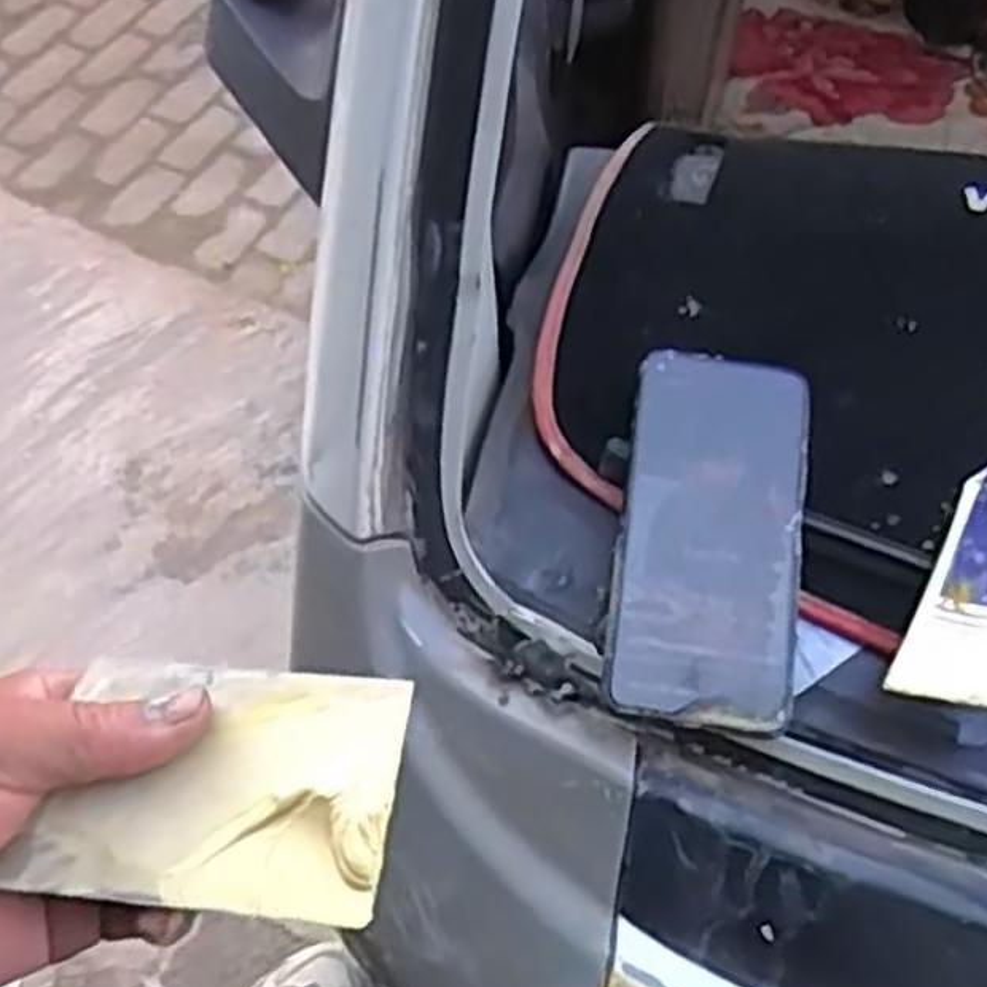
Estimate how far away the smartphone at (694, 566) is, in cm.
48.7
